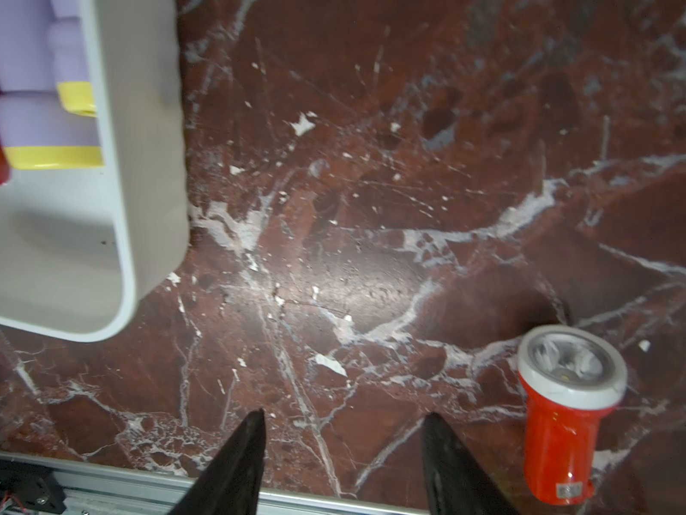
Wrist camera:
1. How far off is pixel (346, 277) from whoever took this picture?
19.6 cm
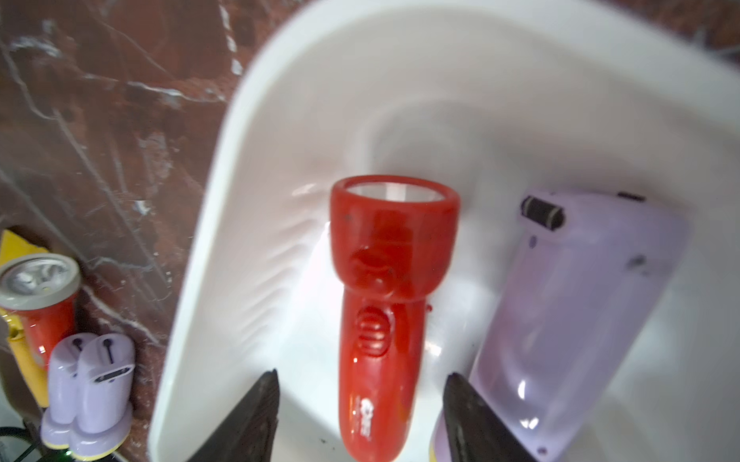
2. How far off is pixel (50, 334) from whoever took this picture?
22.4 cm
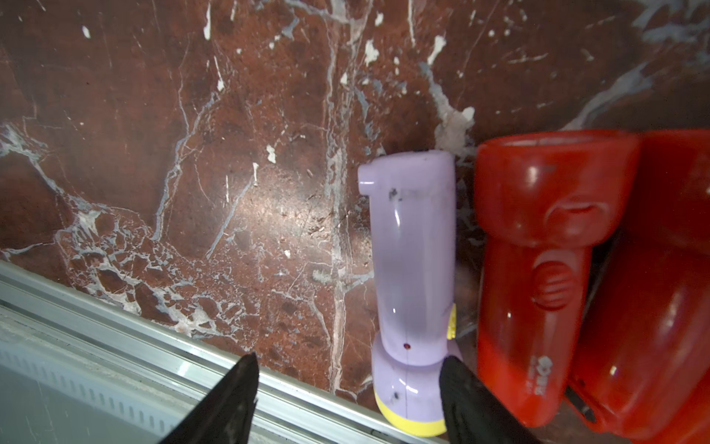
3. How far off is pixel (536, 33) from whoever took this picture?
10.0 cm
